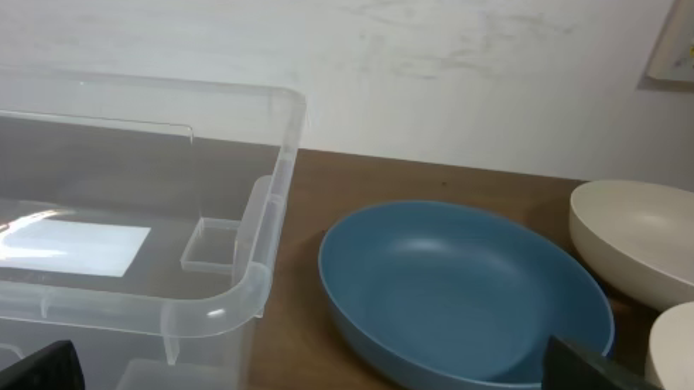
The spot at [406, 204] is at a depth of 41.9 centimeters.
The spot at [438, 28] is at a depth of 55.5 centimeters.
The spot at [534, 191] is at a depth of 58.5 centimeters.
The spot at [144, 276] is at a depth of 35.3 centimeters.
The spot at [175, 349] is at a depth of 16.0 centimeters.
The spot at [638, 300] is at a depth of 39.8 centimeters.
